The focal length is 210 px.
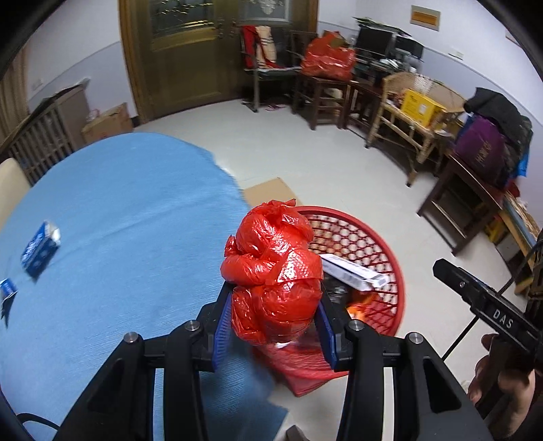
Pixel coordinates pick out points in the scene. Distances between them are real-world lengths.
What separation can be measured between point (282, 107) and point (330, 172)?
1.215 m

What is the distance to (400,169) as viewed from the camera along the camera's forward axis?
1.364 metres

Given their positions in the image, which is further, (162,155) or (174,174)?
(162,155)

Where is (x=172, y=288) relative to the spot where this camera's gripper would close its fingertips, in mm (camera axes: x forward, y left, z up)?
(53, 95, -20)

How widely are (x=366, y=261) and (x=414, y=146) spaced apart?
131.3 centimetres

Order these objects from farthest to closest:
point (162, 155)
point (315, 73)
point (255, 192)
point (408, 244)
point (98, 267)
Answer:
1. point (315, 73)
2. point (408, 244)
3. point (255, 192)
4. point (162, 155)
5. point (98, 267)

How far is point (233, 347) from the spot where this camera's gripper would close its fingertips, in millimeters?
73

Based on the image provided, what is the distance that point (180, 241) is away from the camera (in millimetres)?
217

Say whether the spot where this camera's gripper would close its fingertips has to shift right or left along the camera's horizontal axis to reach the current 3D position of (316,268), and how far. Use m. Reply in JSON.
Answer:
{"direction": "right", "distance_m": 0.021}

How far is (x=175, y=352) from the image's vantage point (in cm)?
5.8

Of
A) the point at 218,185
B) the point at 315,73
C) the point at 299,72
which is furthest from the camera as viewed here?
the point at 299,72

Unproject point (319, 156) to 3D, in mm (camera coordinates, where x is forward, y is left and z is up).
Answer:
(1392, -347, 540)

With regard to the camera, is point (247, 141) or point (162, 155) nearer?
point (162, 155)

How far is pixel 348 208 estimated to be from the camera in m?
1.089

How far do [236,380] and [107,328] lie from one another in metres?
0.144

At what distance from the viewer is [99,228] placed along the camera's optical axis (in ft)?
0.747

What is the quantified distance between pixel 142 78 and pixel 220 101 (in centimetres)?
101.9

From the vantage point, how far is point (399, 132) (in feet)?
3.802

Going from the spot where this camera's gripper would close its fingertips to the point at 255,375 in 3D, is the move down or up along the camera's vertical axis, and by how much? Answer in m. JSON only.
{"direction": "down", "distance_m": 0.091}

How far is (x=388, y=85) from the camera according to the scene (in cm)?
108.0

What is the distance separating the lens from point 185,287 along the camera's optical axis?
0.606 ft

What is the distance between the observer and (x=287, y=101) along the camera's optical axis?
2086 mm

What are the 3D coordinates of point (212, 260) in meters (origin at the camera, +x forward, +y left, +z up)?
(0.204, 0.058, -0.028)

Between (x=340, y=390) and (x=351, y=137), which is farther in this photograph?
(x=351, y=137)

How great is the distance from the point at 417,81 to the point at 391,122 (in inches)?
21.86

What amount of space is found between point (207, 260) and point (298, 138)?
1.576m

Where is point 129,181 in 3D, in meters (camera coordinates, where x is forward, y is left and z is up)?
(0.286, 0.239, 0.086)
